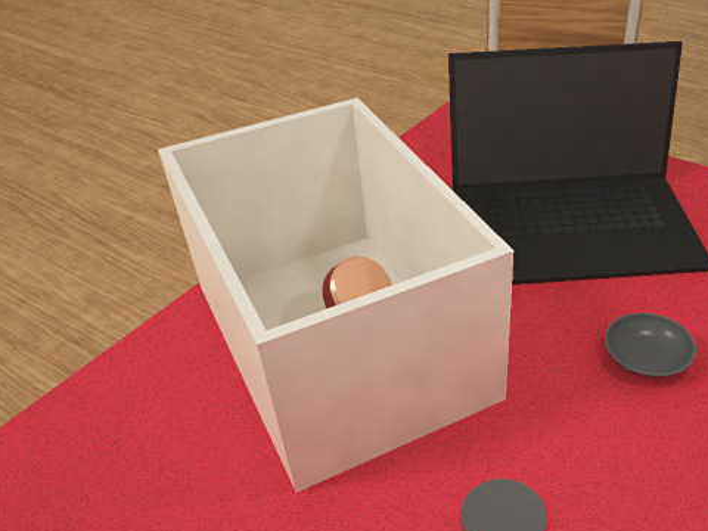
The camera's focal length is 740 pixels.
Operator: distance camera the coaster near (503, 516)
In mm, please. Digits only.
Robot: 724
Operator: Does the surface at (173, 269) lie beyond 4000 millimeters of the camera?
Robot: No
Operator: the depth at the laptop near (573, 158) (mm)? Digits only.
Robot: 1144
